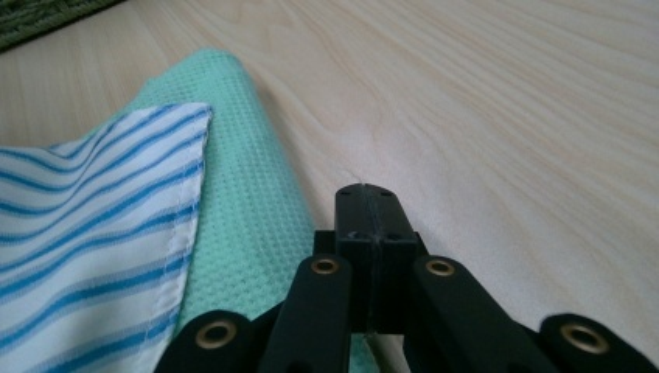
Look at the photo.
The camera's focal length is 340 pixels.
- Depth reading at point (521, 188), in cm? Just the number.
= 11.9
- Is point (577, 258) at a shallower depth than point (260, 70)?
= Yes.
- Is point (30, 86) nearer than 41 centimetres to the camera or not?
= Yes.
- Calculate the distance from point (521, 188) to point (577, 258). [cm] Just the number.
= 2.8
